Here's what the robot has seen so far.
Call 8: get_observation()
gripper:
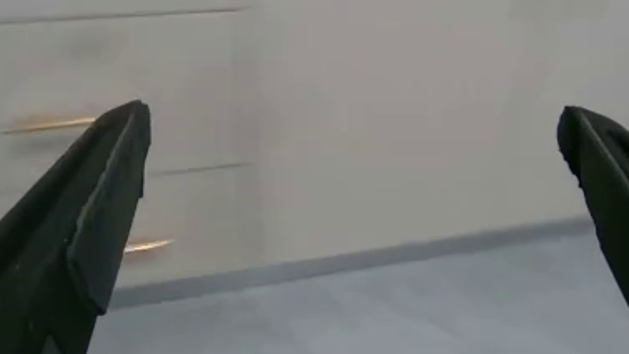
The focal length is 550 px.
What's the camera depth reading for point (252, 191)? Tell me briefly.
Roughly 0.792 meters from the viewpoint.

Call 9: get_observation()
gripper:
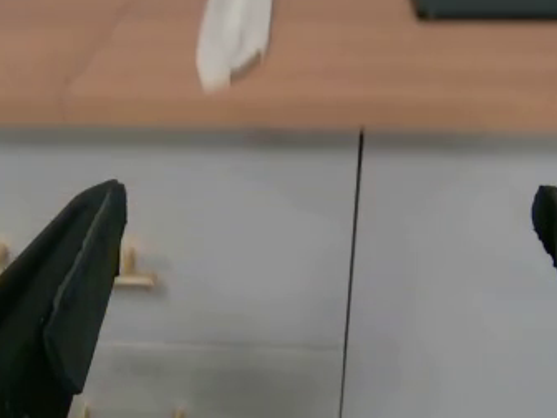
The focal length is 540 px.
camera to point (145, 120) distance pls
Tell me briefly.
Point (145, 120) sits about 0.281 meters away.

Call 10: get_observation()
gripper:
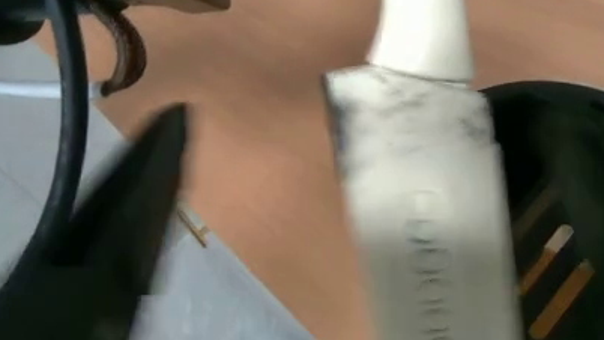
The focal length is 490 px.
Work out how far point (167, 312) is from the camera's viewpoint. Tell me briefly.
About 1.446 meters.

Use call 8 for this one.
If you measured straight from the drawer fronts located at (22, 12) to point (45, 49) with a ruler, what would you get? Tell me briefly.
Around 0.045 meters.

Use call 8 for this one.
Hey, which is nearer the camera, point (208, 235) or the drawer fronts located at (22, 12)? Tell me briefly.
I'd say the drawer fronts located at (22, 12).

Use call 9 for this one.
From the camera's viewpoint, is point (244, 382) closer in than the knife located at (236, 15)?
No.

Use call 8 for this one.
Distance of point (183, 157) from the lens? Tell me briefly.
The camera is 0.718 meters from point (183, 157).

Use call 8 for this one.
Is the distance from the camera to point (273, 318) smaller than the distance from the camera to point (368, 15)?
No.

